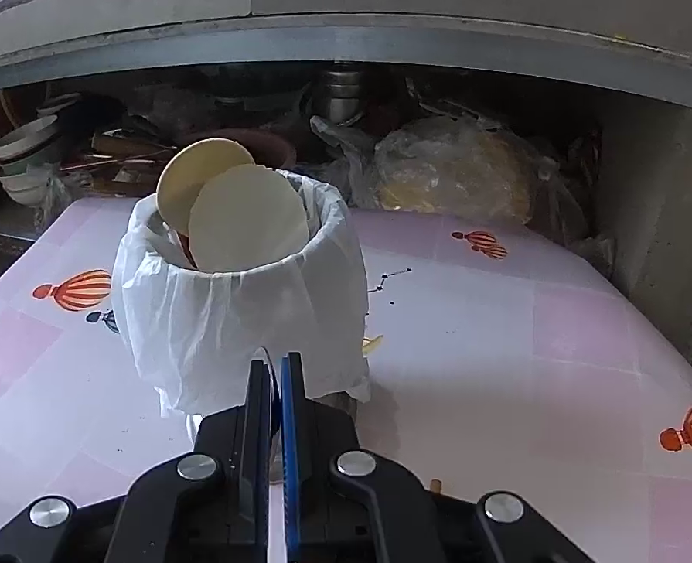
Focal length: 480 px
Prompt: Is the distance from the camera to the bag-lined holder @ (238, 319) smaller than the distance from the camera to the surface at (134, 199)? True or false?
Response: true

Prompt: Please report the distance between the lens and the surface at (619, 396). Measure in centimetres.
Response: approx. 32.8 cm

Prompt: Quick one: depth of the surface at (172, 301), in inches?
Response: approx. 7.7 in

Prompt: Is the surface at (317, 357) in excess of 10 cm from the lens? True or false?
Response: true

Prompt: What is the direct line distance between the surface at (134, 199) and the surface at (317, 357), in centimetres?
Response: approx. 44.0 cm

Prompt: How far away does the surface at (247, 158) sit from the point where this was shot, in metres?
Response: approx. 0.243 m

